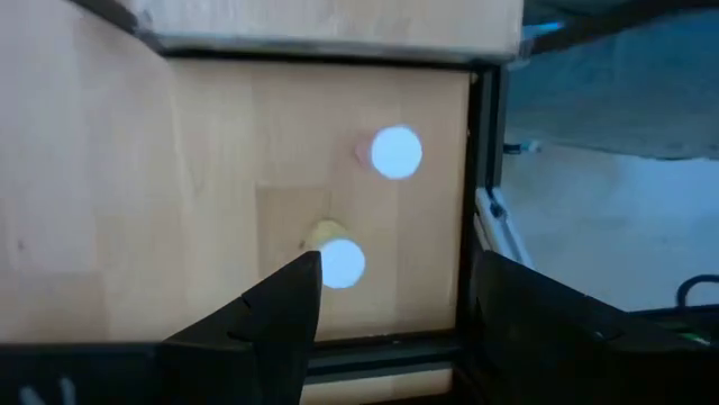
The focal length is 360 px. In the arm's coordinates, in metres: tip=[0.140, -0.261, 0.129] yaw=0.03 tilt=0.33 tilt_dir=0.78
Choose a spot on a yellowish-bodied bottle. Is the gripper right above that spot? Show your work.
Yellowish-bodied bottle: pixel (336, 261)
Where the gripper would land: (328, 210)
Offset right in the picture: about -0.005 m, ignoring height (the point only appears right of the landing spot because of the viewpoint)
Offset up in the picture: about -0.018 m
Picture right, in the arm's axes = (cos(yaw), sin(yaw)) = (cos(0.03), sin(0.03)) = (1.000, 0.030)
Picture up, in the arm's axes = (-sin(yaw), cos(yaw)) = (-0.030, 1.000)
Move = offset right * picture right + offset up * picture up = -0.005 * (1.000, 0.030) + (-0.018) * (-0.030, 1.000) = (-0.004, -0.018) m
Goal = tip + move = (0.140, -0.261) + (-0.004, -0.018) = (0.136, -0.279) m
Distance to move = sqrt((-0.004)^2 + (-0.018)^2) = 0.018 m
Lined up (within 0.02 m)? 0.018 < 0.02, so yes
